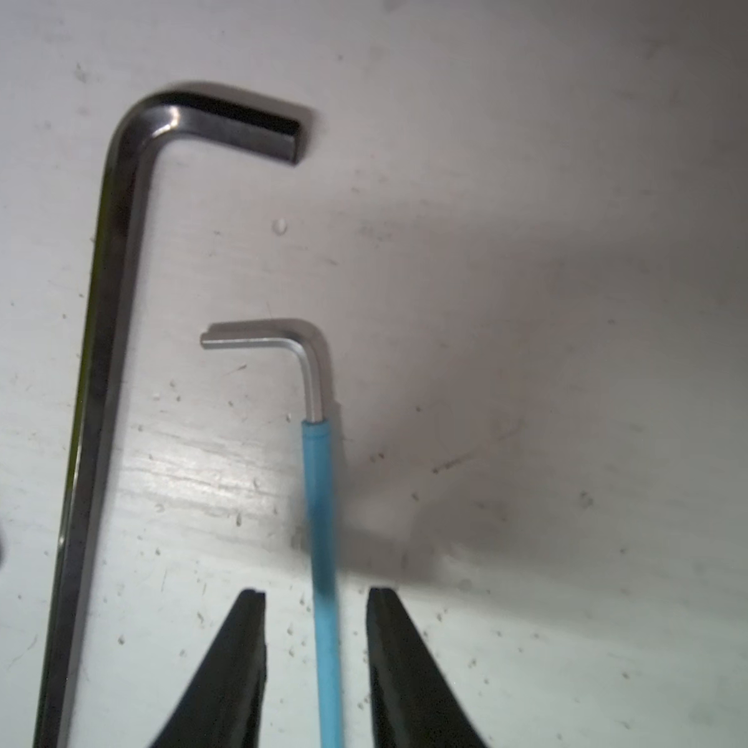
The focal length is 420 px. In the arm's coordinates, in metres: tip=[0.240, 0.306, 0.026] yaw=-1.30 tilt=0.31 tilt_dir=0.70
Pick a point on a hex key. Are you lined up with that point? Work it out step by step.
Hex key: at (171, 115)
Spot straight below the gripper: (322, 567)
Offset right in the picture ≈ -0.034 m
Offset up in the picture ≈ 0.101 m
Picture right, in the arm's axes = (cos(yaw), sin(yaw)) = (cos(-1.30), sin(-1.30)) = (0.267, -0.964)
Picture up, in the arm's axes = (-sin(yaw), cos(yaw)) = (0.964, 0.267)
Move = offset right × picture right + offset up × picture up = -0.034 × (0.267, -0.964) + 0.101 × (0.964, 0.267) = (0.088, 0.060) m
Goal = tip + move = (0.240, 0.306) + (0.088, 0.060) = (0.328, 0.366) m
Length of the move = √(0.088² + 0.060²) = 0.107 m
Lined up (within 0.02 m)? 0.107 ≥ 0.02, so no
